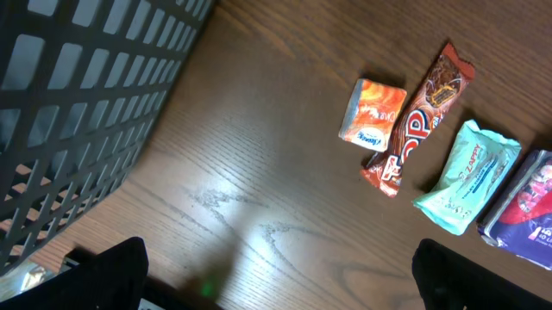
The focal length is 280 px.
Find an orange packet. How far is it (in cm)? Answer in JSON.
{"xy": [376, 100], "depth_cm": 30.9}
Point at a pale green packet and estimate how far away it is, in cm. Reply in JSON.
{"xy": [484, 153], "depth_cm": 30.8}
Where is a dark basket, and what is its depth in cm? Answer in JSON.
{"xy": [95, 52], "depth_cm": 16.5}
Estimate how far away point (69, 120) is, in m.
0.176
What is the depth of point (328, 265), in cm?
39.3
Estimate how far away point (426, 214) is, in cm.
33.7
